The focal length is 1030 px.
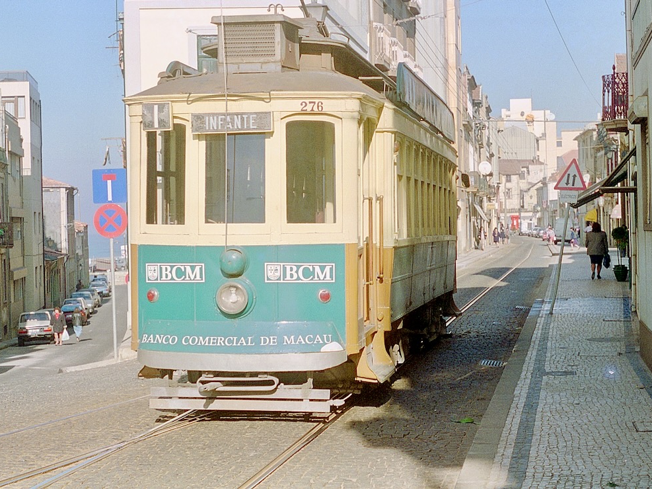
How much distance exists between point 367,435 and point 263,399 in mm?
991

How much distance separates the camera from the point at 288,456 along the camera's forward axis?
8.24 meters

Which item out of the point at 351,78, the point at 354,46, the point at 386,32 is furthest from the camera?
the point at 386,32

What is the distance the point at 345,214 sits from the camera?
30.7 ft

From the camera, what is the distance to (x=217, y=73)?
10.2 meters

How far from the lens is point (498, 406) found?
34.7 feet

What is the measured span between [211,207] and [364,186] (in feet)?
5.02

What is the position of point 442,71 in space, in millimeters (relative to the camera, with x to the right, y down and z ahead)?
(8097, -11964, 71301)

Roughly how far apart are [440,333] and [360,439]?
303 inches

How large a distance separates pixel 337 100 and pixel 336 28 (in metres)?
26.5

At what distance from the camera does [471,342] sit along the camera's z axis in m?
17.3

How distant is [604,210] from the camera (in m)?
64.5

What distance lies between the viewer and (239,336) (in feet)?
29.7

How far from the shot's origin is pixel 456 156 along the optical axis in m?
16.8

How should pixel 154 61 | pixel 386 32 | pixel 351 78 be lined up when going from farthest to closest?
pixel 386 32, pixel 154 61, pixel 351 78

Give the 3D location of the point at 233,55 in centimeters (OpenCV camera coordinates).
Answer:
(-91, -186, 1011)

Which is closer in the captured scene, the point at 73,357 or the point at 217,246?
the point at 217,246

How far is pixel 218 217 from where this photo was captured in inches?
365

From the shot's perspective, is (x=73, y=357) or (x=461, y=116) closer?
(x=73, y=357)

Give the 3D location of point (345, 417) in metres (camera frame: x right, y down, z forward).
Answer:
(0.20, 1.72, 10.19)

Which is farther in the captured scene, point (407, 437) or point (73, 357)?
point (73, 357)

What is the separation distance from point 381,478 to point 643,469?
191cm

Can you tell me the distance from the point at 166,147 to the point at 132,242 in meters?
0.95
